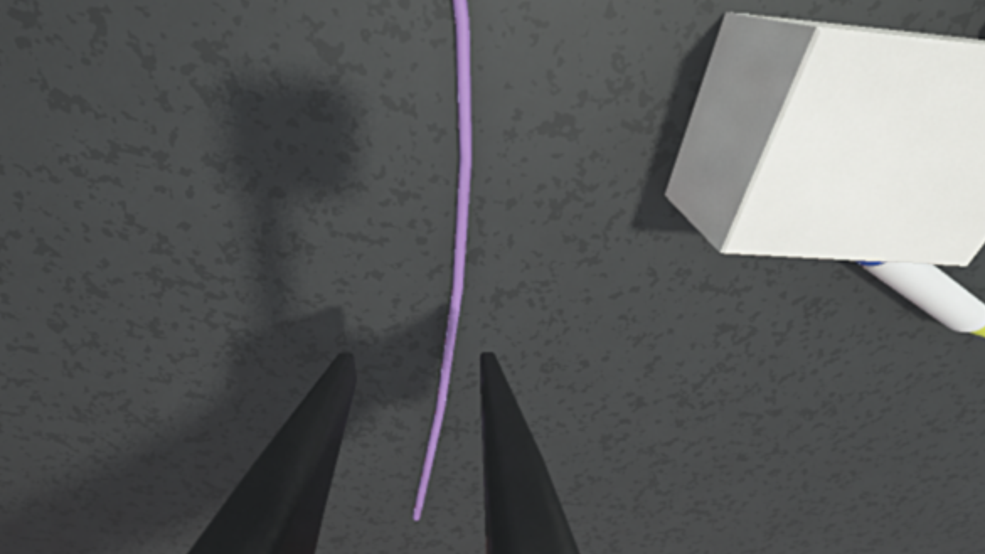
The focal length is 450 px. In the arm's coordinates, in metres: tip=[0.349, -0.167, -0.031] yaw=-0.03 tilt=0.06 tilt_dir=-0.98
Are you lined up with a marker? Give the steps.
Marker: at (935, 295)
Spot straight below the gripper: (424, 282)
Gap right in the image ≈ 0.205 m
Gap up in the image ≈ 0.001 m
Image right, in the arm's axes = (cos(yaw), sin(yaw)) = (cos(-0.03), sin(-0.03)) = (1.000, -0.030)
Image up, in the arm's axes = (-sin(yaw), cos(yaw)) = (0.030, 1.000)
Move = gap right × image right + gap up × image up = 0.205 × (1.000, -0.030) + 0.001 × (0.030, 1.000) = (0.205, -0.005) m
New position = tip + move = (0.349, -0.167) + (0.205, -0.005) = (0.554, -0.172) m
Length of the move = √(0.205² + (-0.005)²) = 0.205 m
Lined up (within 0.02 m)? 0.205 ≥ 0.02, so no
